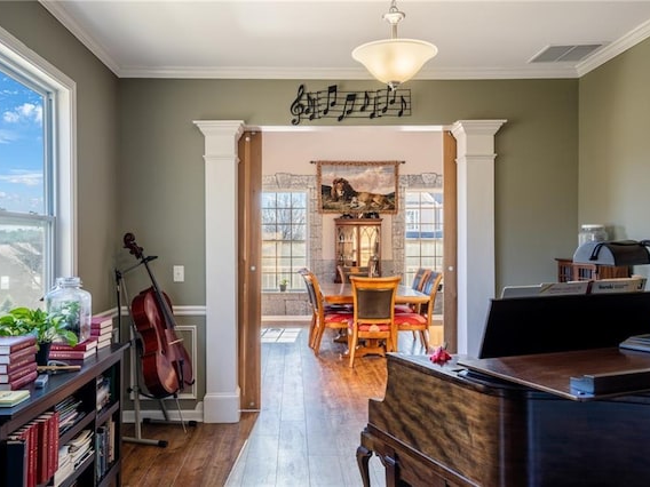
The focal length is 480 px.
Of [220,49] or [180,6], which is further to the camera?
[220,49]

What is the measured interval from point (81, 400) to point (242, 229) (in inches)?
73.5

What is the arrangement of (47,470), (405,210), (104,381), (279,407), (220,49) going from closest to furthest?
(47,470), (104,381), (220,49), (279,407), (405,210)

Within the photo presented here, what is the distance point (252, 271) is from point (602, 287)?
2647 mm

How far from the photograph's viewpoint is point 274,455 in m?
3.12

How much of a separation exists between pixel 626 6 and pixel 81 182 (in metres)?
3.45

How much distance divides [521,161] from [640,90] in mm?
907

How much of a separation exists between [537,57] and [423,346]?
354 centimetres

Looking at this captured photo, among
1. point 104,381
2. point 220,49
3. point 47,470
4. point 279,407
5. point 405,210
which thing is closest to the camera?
point 47,470

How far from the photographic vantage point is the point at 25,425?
68.8 inches

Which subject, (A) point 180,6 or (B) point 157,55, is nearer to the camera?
(A) point 180,6

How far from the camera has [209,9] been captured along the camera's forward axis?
9.06 ft

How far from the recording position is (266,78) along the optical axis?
12.3 ft

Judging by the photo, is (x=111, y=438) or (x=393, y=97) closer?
(x=111, y=438)

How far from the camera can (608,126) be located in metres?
3.49

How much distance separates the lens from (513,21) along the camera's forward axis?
295 centimetres

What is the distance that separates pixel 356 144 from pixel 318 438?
218 inches

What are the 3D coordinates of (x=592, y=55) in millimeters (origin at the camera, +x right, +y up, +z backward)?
(1925, 1357, -3507)

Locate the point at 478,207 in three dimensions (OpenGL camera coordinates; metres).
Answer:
(1.20, 0.28, -3.78)

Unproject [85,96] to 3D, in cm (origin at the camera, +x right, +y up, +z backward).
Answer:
(-159, 97, -313)

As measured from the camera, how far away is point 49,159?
283 cm

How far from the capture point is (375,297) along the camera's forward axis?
17.0 feet

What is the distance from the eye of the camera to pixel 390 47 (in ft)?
7.48
